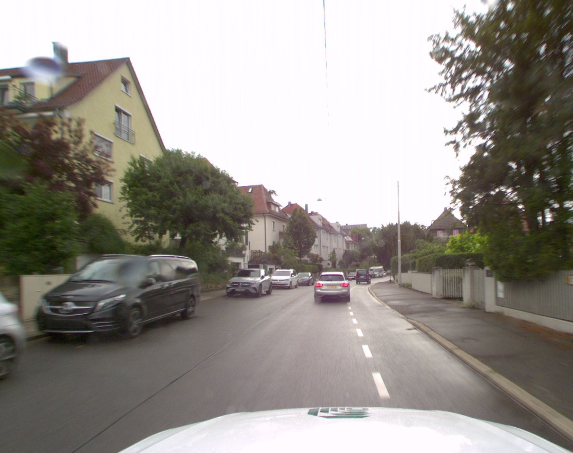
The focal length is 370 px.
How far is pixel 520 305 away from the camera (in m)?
8.55

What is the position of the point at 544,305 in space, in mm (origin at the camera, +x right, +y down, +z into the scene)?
(5710, 1692, 7452)

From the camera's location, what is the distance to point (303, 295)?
832 inches

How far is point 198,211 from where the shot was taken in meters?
22.0

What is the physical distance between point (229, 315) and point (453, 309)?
7.19 metres

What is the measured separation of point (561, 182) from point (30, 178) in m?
16.0

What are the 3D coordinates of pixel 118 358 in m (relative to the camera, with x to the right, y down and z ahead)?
(-2.75, 2.20, 6.42)

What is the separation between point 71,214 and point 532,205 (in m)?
13.3

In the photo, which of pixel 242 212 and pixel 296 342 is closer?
pixel 296 342

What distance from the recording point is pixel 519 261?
26.0ft

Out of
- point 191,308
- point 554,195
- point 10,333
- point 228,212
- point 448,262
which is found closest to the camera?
point 10,333

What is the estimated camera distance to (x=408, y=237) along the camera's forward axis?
5211 centimetres

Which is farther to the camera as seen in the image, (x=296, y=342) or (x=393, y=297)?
(x=393, y=297)

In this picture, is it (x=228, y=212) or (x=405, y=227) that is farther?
(x=405, y=227)

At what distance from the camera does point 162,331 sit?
908cm

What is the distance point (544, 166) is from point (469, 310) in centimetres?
495

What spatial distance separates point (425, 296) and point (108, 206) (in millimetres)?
21777

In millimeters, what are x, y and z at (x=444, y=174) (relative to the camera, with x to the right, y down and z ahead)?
(4621, -1491, 10526)

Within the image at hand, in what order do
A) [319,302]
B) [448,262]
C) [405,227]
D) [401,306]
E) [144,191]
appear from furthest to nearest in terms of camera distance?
1. [405,227]
2. [144,191]
3. [448,262]
4. [319,302]
5. [401,306]

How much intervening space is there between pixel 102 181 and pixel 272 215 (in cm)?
3885

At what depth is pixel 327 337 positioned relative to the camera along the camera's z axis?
305 inches

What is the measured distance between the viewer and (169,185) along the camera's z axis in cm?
2237

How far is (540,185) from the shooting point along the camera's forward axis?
25.8ft
